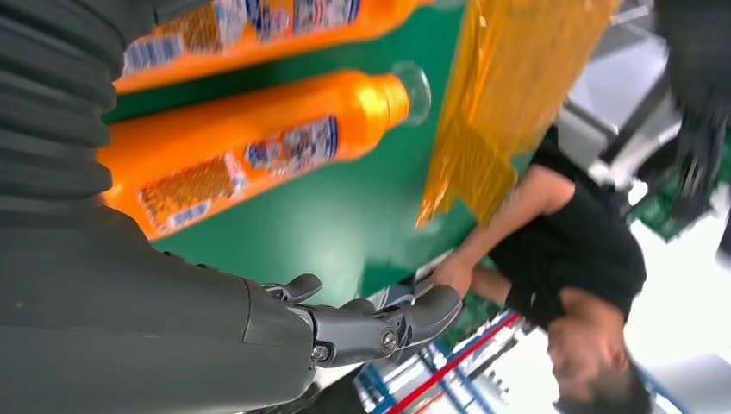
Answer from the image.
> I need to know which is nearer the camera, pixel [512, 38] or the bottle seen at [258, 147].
bottle seen at [258, 147]
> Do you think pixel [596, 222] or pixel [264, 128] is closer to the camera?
pixel [264, 128]
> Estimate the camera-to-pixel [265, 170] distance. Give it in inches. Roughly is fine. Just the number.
13
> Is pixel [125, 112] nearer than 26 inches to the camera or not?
Yes.
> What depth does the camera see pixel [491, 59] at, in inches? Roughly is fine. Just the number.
19
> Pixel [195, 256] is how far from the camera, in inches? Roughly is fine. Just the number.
17
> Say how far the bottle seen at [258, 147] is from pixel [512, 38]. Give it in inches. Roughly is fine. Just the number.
14
